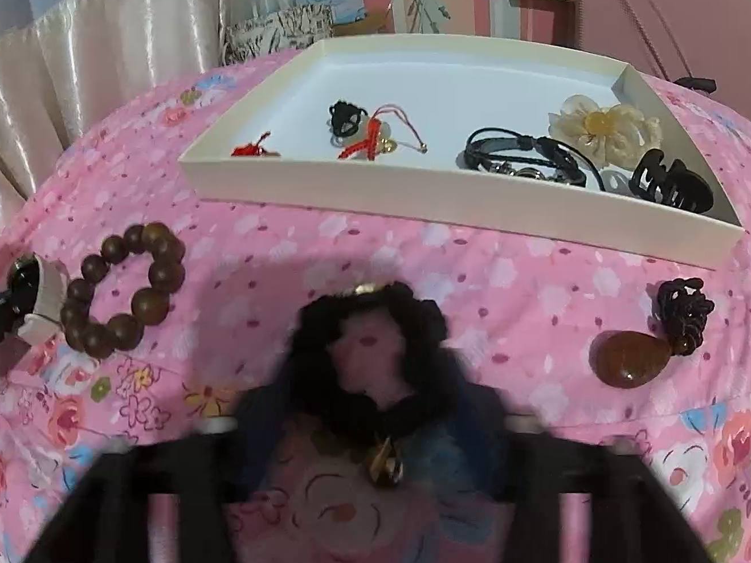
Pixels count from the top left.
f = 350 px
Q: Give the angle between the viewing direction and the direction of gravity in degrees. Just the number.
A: 39
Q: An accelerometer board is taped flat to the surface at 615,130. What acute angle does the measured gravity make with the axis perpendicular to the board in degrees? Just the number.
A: 25
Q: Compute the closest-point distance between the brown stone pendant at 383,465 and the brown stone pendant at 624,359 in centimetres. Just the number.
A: 7.9
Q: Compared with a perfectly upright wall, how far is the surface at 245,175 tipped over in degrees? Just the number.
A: 0
